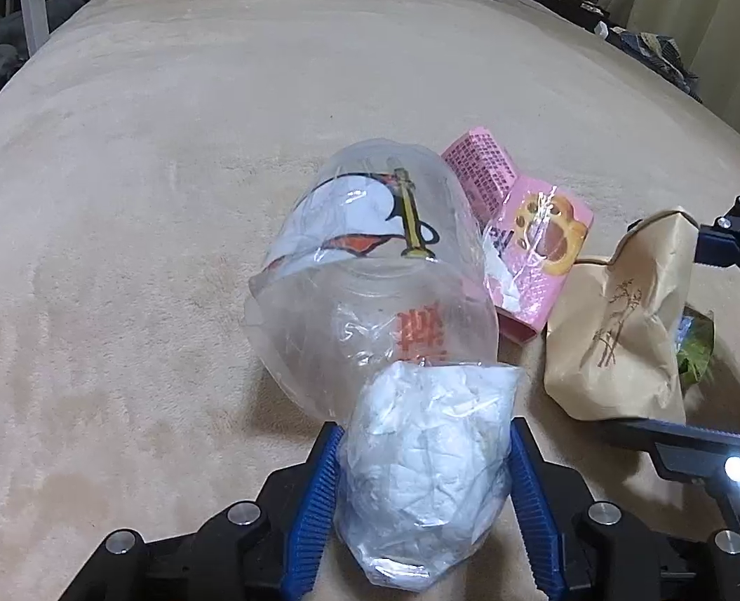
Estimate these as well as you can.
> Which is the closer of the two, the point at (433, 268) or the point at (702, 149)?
The point at (433, 268).
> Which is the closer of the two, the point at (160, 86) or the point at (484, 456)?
The point at (484, 456).
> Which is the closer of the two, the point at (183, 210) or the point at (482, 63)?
The point at (183, 210).
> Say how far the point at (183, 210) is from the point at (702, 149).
633 millimetres.
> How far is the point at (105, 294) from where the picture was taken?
148 millimetres.
